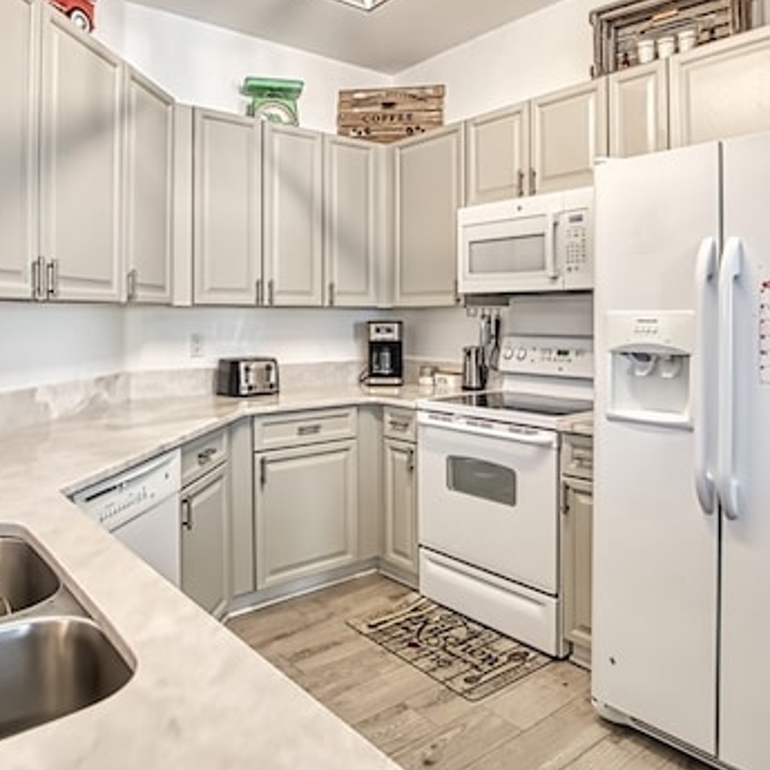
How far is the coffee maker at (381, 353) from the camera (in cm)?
376.0
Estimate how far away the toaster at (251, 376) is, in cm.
328.5
